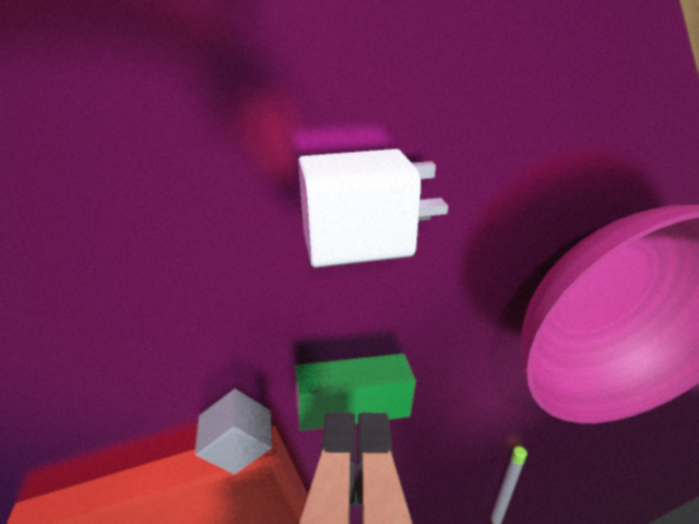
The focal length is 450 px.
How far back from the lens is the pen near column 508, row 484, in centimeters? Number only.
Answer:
38.1
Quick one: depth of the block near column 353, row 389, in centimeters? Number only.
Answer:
26.1
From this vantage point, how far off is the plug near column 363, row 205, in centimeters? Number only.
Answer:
18.5
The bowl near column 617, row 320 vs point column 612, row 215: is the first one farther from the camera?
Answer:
yes
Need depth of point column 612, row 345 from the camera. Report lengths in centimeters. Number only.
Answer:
30.7
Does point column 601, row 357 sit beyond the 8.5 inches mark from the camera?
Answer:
yes
